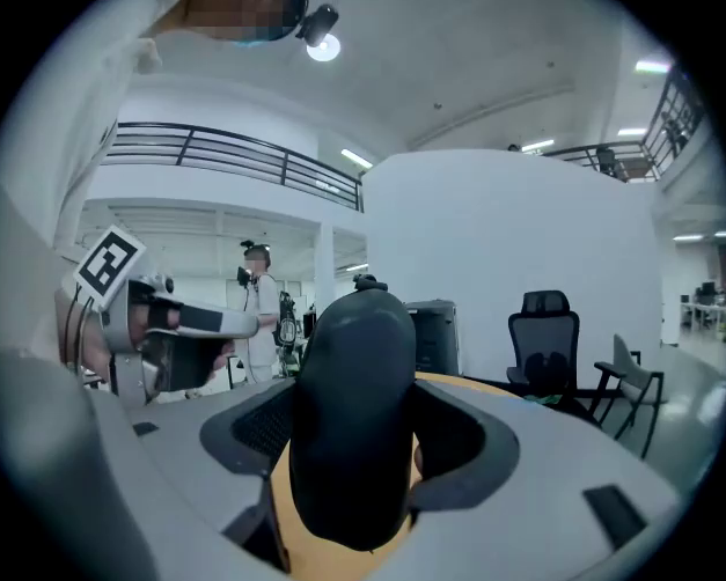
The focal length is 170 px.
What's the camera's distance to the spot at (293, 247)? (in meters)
roughly 3.51 m

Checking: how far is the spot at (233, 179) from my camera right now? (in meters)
roughly 1.64 m

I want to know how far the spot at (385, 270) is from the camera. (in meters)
roughly 2.64 m

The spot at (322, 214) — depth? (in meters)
roughly 2.40 m

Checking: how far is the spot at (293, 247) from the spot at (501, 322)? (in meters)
roughly 3.74 m

